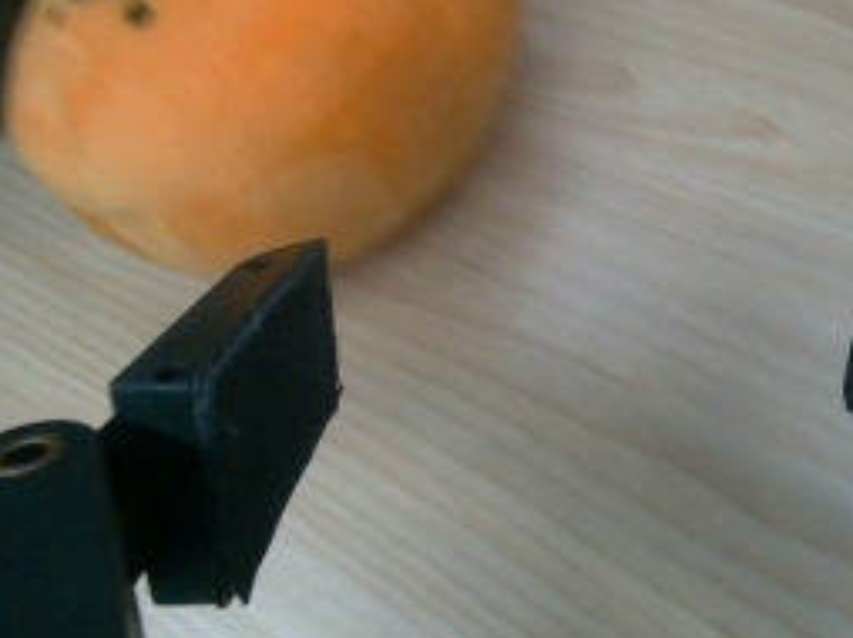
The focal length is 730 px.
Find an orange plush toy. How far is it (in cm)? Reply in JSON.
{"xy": [266, 45], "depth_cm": 16.5}
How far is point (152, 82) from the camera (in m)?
0.165
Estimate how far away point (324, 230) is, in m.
0.190
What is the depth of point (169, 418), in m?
0.065
